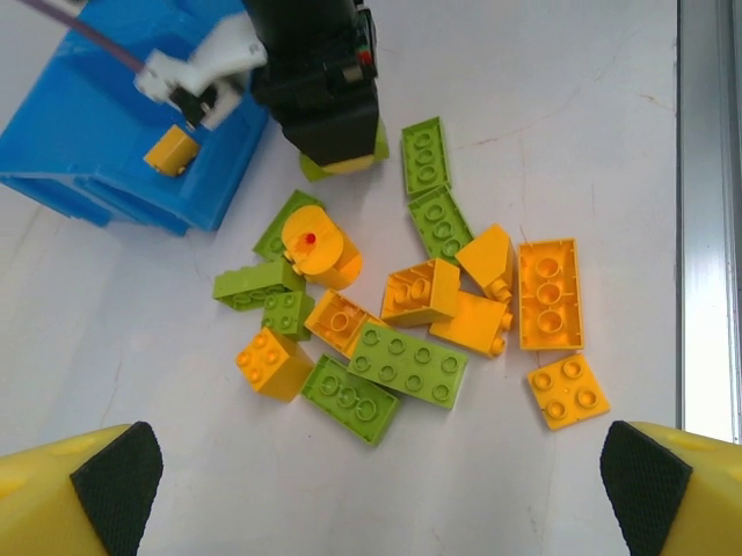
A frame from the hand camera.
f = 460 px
**To keep a tool well away from the orange-yellow brick at (x=421, y=292), on which side of the orange lego at (x=550, y=275) should it wait, right or left in the image?**
Right.

**If the arm adds an item to the right end of the row formed by the chunky green block at (x=410, y=365) and the orange lego at (x=550, y=275), which one does it go next to, the chunky green block at (x=410, y=365) or the orange lego at (x=550, y=275)?**
The orange lego.

